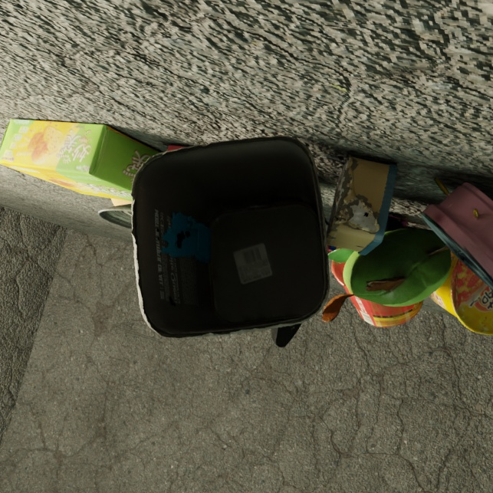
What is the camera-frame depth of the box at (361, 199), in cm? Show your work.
Edges: (370, 160), (352, 250)
Actual size across the line of sight ≈ 10.3 cm
Size in pixels = √((370 - 352)² + (250 - 160)²) = 92 px
Focal length ≈ 700 px
Distance from the camera = focal length · actual size / size in pixels = 700 · 10.3 / 92 = 78.4 cm
